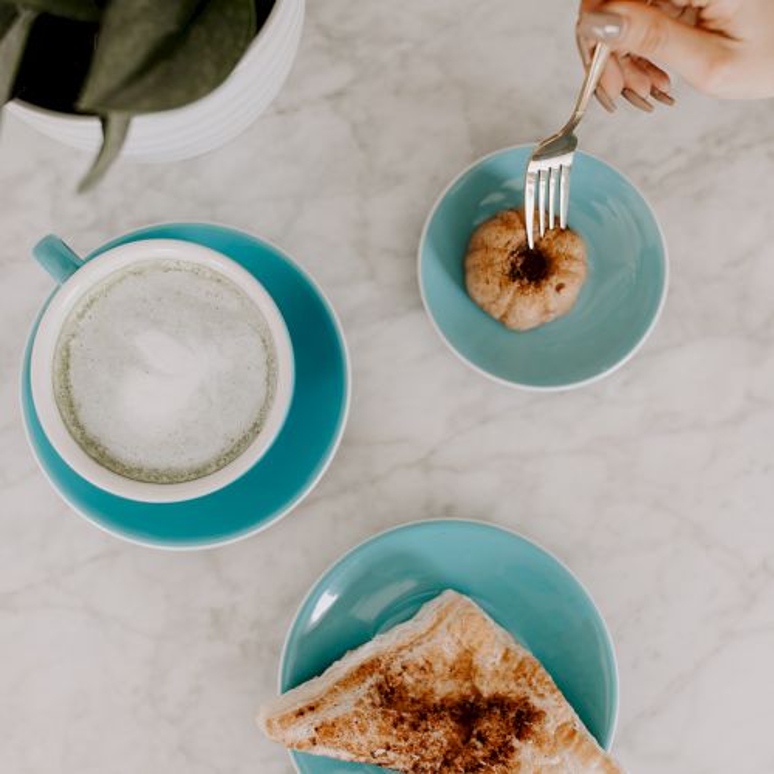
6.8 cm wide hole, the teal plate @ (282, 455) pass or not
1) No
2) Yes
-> 1) No
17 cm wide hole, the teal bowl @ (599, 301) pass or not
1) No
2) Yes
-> 2) Yes
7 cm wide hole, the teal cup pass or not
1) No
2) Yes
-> 1) No
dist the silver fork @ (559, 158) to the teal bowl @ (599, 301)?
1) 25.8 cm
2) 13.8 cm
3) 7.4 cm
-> 3) 7.4 cm
